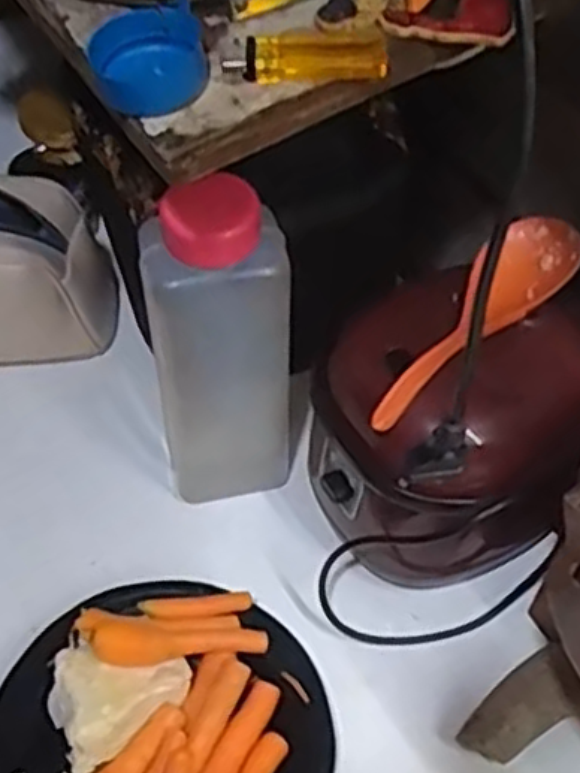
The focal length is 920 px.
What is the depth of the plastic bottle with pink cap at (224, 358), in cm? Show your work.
Edges: (201, 178), (250, 494)
Physical span ~ 22.7 cm
Span in pixels = sqrt((250 - 201)**2 + (494 - 178)**2) = 320 px
Depth = focal length * physical span / span in pixels = 920 * 22.7 / 320 = 65.3 cm
